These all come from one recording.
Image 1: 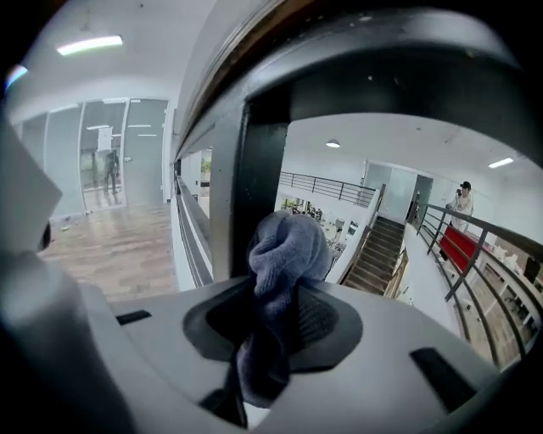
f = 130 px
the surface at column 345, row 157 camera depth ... 534 cm.
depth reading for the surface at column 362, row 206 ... 518 cm.
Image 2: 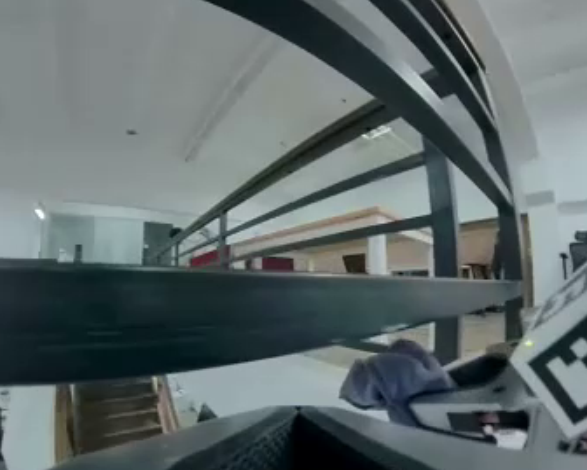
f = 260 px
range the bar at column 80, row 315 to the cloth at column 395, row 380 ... 27 cm.
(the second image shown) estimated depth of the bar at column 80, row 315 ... 14 cm.
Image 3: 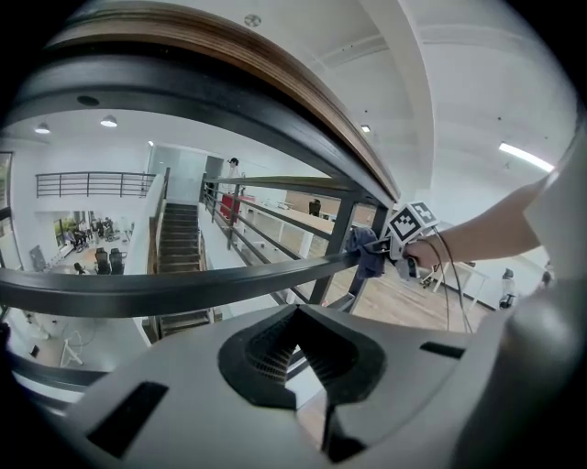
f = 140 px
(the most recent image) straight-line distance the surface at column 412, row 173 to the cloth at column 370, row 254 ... 425 cm.
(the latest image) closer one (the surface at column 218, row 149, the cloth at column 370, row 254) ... The cloth at column 370, row 254.
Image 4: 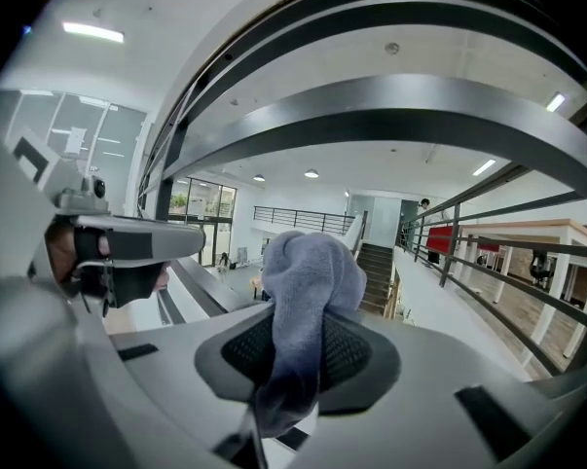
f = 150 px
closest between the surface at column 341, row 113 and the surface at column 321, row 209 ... The surface at column 341, row 113.
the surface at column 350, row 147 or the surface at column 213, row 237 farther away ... The surface at column 213, row 237.
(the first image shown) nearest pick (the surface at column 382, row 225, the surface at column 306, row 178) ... The surface at column 382, row 225.
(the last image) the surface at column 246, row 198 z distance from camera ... 836 cm.
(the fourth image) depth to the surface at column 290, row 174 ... 707 cm.
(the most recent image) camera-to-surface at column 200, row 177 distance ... 615 cm.
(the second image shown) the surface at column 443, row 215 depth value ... 63 cm.
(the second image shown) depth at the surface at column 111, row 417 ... 271 cm.
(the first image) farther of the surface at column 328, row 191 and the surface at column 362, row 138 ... The surface at column 328, row 191.
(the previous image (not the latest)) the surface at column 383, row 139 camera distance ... 303 cm.
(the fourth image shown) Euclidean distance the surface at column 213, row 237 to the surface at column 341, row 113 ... 848 cm.
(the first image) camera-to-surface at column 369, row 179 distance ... 583 cm.
